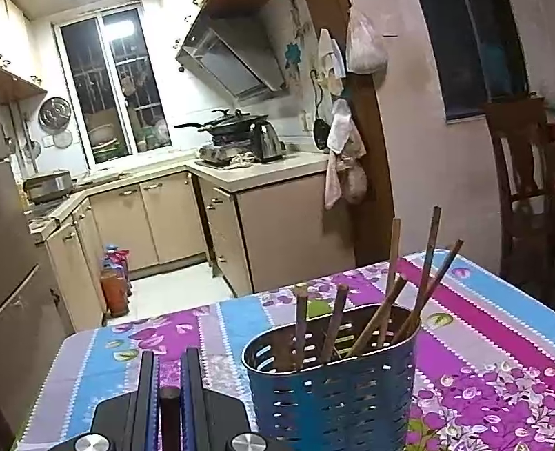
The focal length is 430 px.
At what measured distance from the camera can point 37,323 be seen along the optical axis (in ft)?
3.353

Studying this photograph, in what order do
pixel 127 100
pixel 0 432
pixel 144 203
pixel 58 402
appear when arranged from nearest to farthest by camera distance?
1. pixel 58 402
2. pixel 0 432
3. pixel 144 203
4. pixel 127 100

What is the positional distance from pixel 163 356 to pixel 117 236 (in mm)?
2598

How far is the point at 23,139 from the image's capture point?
2.961m

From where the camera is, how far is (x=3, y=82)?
83.81 inches

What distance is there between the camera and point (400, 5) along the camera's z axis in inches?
60.90

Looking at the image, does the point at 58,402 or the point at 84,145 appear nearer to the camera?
the point at 58,402

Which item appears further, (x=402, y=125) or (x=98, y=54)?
(x=98, y=54)

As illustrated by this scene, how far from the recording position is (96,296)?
7.444 feet

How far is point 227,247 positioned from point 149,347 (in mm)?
1643

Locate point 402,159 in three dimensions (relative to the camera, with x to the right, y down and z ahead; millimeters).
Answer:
(513, -262, 1651)

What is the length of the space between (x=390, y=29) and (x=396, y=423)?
1572mm

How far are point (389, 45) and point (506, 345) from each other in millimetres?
1369

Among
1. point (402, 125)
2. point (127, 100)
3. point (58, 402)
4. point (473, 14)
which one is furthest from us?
point (127, 100)

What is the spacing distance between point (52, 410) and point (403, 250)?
4.952ft

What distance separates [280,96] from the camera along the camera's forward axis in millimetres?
2392

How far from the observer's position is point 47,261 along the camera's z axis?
1552mm

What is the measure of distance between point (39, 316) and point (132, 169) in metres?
2.271

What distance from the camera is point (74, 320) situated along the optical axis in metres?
1.686

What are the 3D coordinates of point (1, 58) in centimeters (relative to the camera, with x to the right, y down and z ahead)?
(-142.8, -95.5, 182.4)

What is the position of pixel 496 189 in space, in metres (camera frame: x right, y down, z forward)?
(1.094, -0.185, 1.891)

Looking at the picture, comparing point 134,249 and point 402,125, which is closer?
point 402,125

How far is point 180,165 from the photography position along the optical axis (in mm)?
3005
